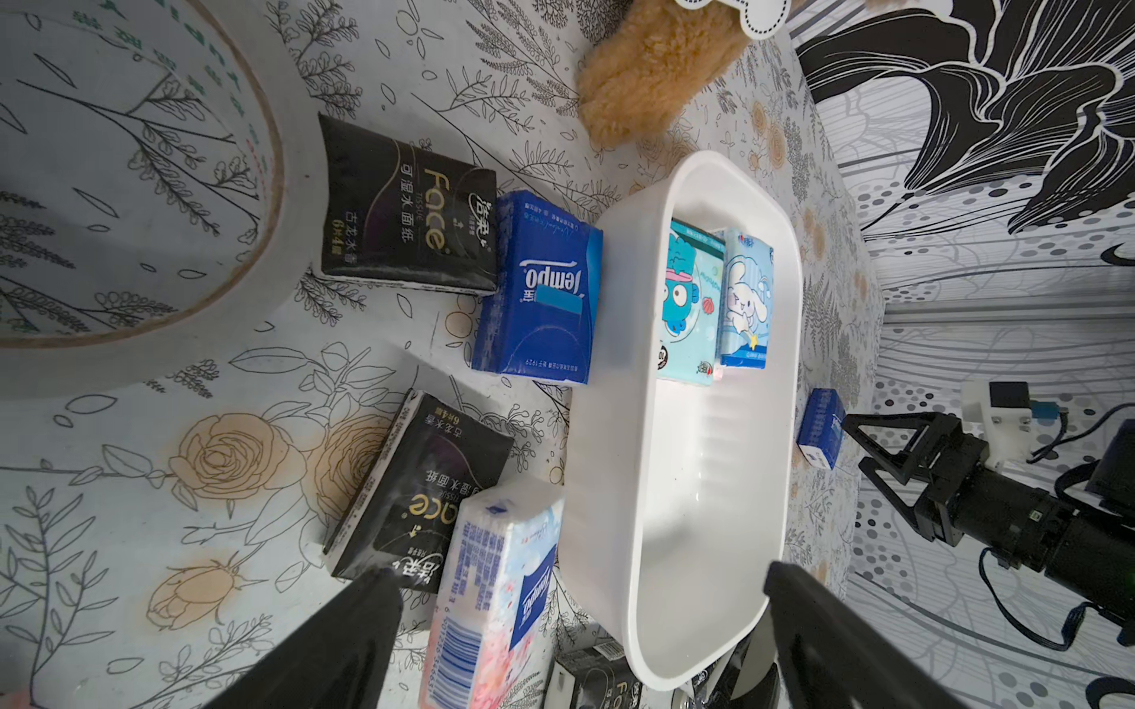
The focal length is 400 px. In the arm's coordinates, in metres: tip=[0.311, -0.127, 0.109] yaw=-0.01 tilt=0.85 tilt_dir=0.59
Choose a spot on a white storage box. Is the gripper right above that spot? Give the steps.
White storage box: pixel (680, 454)
Where the gripper would land: (435, 496)
Offset right in the picture ≈ 0.196 m
Offset up in the picture ≈ -0.023 m (as if seen from straight overhead; perspective puts the point's pixel above the landing spot)
Picture right, in the arm's axes = (cos(yaw), sin(yaw)) = (cos(-0.01), sin(-0.01)) = (1.000, -0.010)
Picture up, in the arm's axes = (-sin(yaw), cos(yaw)) = (0.010, 1.000)
Move = offset right * picture right + offset up * picture up = 0.196 * (1.000, -0.010) + (-0.023) * (0.010, 1.000) = (0.196, -0.025) m
New position = tip + move = (0.311, -0.127) + (0.196, -0.025) = (0.507, -0.152) m
Length of the move = sqrt(0.196^2 + (-0.025)^2) = 0.198 m
Lined up (within 0.02 m)? 0.198 >= 0.02, so no
